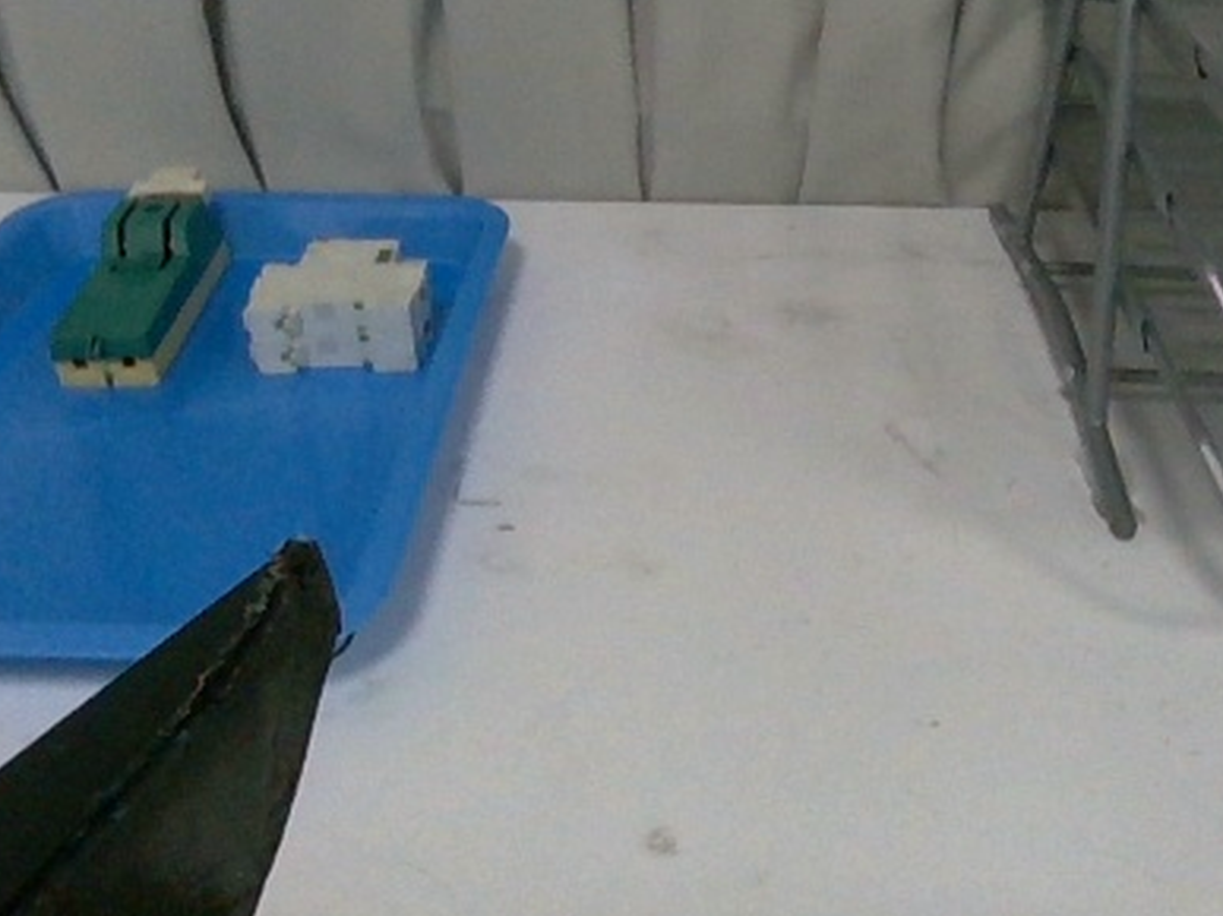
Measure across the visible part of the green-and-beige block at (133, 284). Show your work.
Actual size ≈ 5.4 cm
Edge pixels: (95, 265), (197, 317)
Size in the image = √((197 - 95)² + (317 - 265)²) = 114 px
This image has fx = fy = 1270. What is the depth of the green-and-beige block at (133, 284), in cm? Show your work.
Depth = focal length × actual size / size in the image = 1270 × 5.4 / 114 = 60.2 cm
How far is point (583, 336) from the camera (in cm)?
62.4
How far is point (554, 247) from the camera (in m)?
0.712
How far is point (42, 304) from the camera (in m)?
0.637
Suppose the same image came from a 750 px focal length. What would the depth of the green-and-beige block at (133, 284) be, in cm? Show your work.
Depth = focal length × actual size / size in the image = 750 × 5.4 / 114 = 35.5 cm
